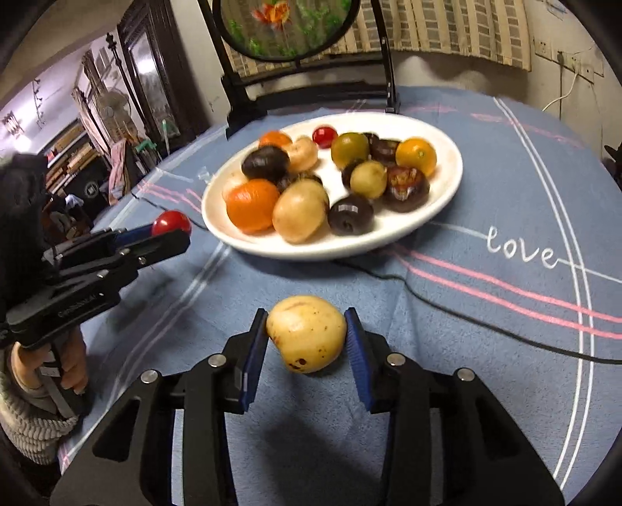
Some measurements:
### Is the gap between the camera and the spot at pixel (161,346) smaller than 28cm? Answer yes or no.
yes

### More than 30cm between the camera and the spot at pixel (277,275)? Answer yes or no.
no

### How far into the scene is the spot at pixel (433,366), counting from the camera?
10.4cm

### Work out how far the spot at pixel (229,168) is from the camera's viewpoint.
27.0cm

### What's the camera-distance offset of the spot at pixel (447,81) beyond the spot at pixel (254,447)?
56.7cm

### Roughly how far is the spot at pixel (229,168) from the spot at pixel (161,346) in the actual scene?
21.4cm

